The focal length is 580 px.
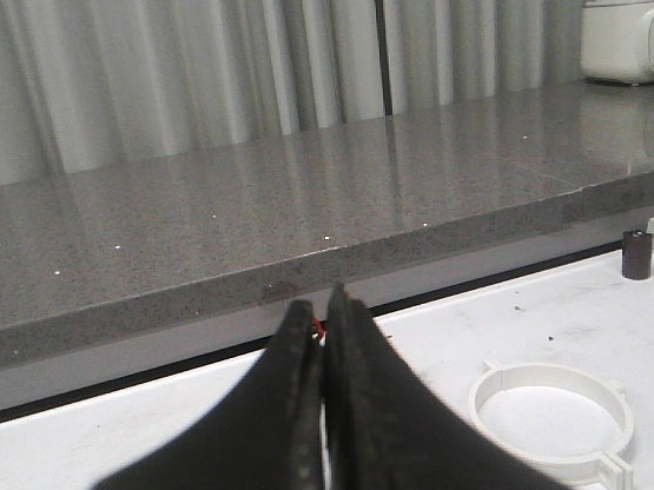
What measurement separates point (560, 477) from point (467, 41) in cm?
108.9

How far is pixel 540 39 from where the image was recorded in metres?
1.315

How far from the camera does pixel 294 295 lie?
0.628 metres

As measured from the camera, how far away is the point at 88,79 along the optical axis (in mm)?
1097

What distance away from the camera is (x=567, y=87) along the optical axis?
51.02 inches

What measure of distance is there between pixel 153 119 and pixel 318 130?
1.105ft

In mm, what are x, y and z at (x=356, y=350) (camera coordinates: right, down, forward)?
(5, 17, 97)

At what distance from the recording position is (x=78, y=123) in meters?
1.096

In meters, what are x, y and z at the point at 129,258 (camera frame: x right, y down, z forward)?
(-0.228, 0.015, 0.671)

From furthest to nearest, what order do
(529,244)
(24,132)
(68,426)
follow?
(24,132), (529,244), (68,426)

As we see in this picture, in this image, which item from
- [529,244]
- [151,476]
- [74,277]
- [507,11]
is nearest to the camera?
[151,476]

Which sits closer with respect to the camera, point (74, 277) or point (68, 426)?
point (68, 426)

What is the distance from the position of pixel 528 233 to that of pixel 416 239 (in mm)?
146

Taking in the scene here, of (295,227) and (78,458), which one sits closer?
(78,458)

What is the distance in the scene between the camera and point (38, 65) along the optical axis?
105.3cm

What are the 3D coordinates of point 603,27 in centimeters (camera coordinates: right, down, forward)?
(58.1, -45.6, 119.4)

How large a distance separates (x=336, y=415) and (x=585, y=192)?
0.670m

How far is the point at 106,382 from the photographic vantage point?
60.8cm

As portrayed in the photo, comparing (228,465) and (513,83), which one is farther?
(513,83)

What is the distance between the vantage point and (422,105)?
131.6 centimetres

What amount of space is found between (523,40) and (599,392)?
106.4 cm

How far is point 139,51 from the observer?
3.564 ft

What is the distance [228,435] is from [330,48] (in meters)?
1.211
